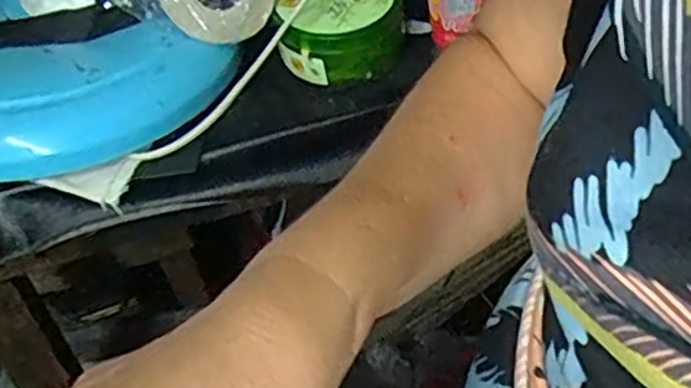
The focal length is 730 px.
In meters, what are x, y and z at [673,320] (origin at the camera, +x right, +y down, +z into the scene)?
(0.090, 0.035, 0.190)

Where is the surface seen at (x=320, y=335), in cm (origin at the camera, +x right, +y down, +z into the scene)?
(-0.7, 4.3, 22.7)

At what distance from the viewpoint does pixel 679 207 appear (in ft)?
0.601

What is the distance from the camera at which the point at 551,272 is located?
23.0 cm

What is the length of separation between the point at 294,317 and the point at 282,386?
0.067 ft

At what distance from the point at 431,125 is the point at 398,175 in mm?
34

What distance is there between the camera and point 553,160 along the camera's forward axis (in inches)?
8.75

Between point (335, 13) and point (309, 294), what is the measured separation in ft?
1.210

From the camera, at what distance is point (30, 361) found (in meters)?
0.680

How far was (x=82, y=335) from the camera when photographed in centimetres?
91.3

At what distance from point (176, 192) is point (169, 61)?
0.098 meters

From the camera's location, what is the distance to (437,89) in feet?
1.099

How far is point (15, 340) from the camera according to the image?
25.81 inches

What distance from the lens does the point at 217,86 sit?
576 millimetres

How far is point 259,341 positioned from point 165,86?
362 mm

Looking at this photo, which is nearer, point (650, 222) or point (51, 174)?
point (650, 222)

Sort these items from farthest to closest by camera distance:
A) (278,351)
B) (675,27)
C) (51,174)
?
(51,174) > (278,351) > (675,27)

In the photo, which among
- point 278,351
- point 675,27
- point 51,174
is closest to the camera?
point 675,27

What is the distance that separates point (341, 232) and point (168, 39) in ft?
1.213

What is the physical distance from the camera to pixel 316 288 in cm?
23.3

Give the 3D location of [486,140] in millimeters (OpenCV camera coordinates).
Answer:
(62, -23, 311)
